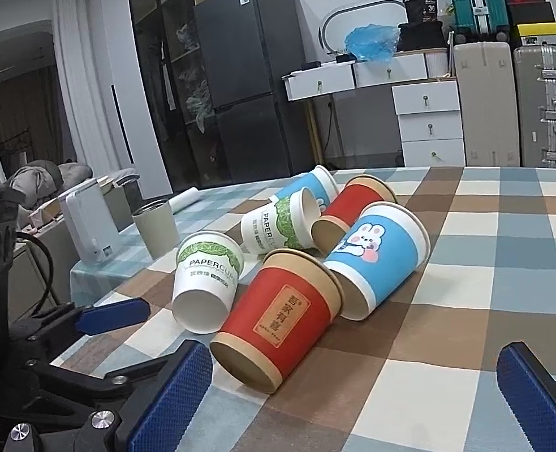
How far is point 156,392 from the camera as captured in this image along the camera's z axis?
74 millimetres

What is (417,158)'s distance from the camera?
1968mm

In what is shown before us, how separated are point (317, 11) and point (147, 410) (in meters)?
3.042

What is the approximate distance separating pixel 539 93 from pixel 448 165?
0.720 meters

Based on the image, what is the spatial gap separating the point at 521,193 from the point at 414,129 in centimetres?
165.2

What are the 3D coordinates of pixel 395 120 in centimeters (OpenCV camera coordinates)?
(84.1, -79.8, 238.7)

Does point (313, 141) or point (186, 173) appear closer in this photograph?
point (313, 141)

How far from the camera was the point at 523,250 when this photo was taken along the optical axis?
0.284m

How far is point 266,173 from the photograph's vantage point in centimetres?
271.0

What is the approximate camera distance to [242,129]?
268.0 cm

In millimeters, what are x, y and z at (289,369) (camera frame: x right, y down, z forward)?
(5, 96, 222)

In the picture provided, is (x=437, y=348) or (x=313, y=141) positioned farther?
(x=313, y=141)

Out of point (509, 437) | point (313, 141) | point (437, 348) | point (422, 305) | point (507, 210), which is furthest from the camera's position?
point (313, 141)

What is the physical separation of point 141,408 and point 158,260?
0.484 m

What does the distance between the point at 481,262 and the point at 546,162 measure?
179.6 centimetres

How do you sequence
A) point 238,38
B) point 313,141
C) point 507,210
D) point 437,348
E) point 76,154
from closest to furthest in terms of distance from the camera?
point 437,348, point 507,210, point 238,38, point 313,141, point 76,154

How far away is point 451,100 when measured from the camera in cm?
170.1

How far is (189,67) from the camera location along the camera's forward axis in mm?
3026

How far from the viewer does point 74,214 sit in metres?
0.876

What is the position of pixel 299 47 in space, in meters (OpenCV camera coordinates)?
(0.113, -1.481, 2.618)

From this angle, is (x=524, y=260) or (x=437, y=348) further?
(x=524, y=260)

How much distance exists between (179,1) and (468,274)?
351.7cm

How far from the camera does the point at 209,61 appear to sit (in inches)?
102.49
